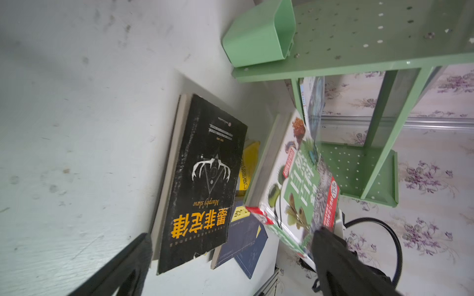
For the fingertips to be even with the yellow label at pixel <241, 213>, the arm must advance 200 millimeters.
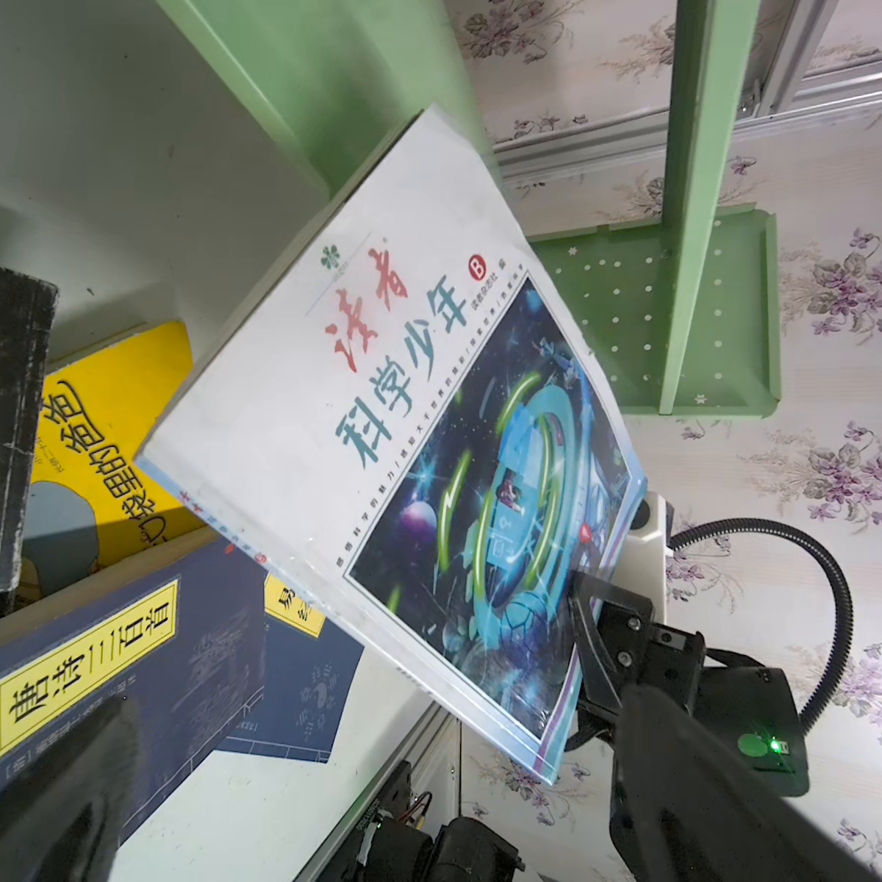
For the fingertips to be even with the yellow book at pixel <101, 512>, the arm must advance 140 millimeters.
